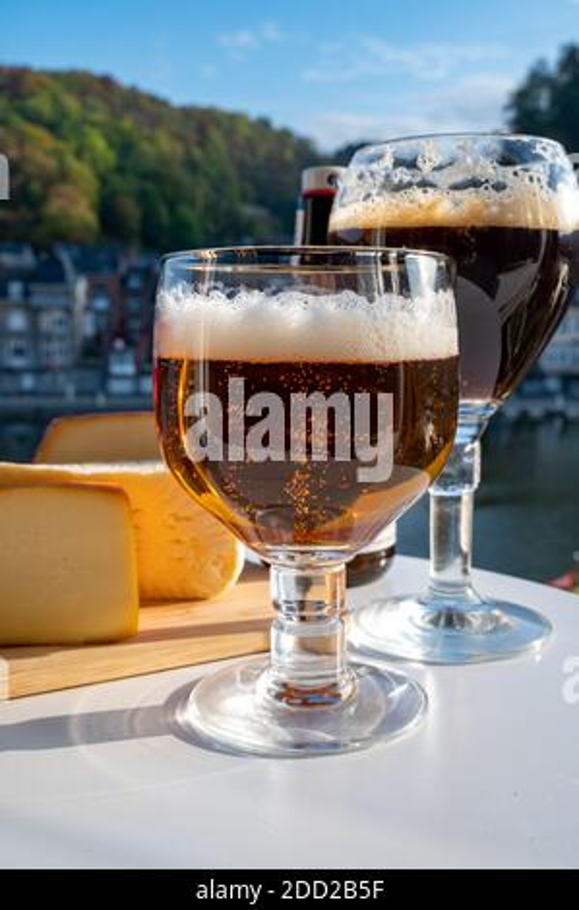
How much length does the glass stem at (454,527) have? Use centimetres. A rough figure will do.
7

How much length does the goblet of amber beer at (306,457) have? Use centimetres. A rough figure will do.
16

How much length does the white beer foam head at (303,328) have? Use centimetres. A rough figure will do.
9

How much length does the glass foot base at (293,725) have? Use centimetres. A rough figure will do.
8

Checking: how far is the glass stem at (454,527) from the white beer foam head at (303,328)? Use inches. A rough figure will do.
7

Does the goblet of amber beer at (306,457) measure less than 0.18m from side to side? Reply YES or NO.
YES

